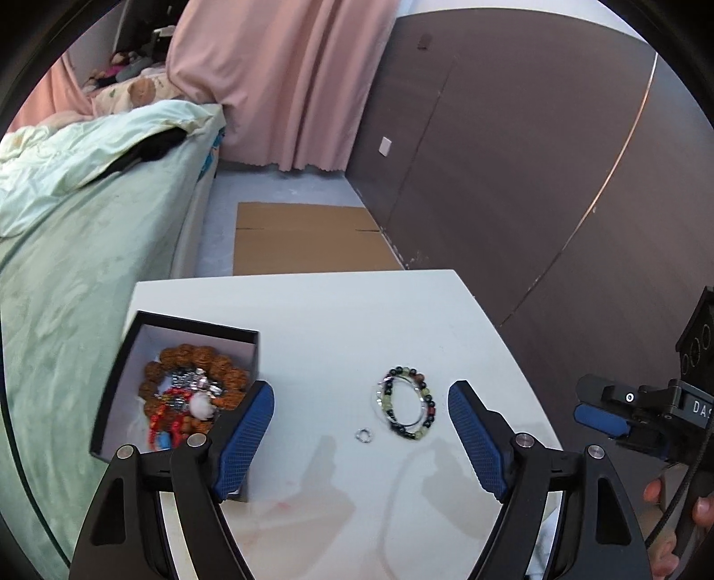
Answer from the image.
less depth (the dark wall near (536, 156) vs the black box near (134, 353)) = black box
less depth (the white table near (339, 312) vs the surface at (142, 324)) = surface at (142, 324)
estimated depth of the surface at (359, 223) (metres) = 1.30
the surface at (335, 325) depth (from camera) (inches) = 11
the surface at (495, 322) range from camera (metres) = 0.73
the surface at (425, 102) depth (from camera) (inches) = 35
